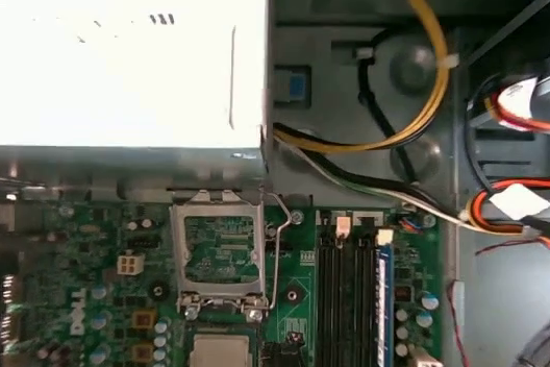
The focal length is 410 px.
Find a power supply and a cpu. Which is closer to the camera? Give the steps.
Power supply: pixel (91, 46), depth ≈ 9.4 cm
Cpu: pixel (217, 362), depth ≈ 22.3 cm
Compare the depths: 9.4 < 22.3
Closer: power supply
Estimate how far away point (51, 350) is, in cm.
22.6
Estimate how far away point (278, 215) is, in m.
0.230
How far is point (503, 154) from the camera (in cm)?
22.9
